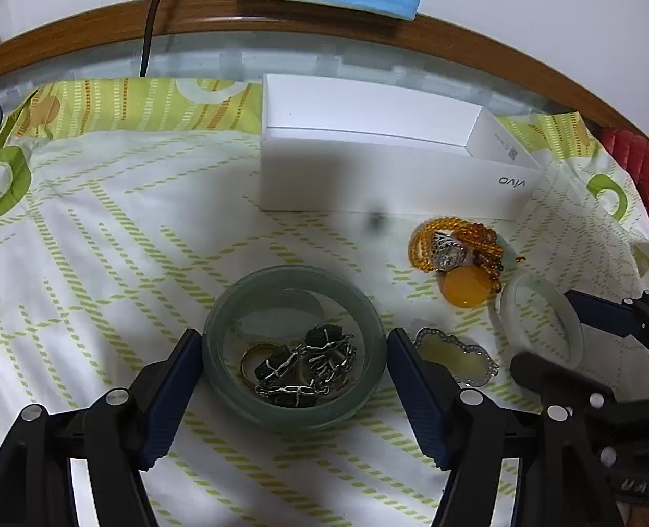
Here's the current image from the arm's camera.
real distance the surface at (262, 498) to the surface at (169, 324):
80 mm
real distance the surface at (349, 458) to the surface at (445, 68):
362 mm
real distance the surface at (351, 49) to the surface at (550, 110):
286 mm
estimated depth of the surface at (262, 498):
90 mm
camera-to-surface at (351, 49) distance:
274 mm
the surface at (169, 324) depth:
122 mm
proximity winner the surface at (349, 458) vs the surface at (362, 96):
The surface at (349, 458)
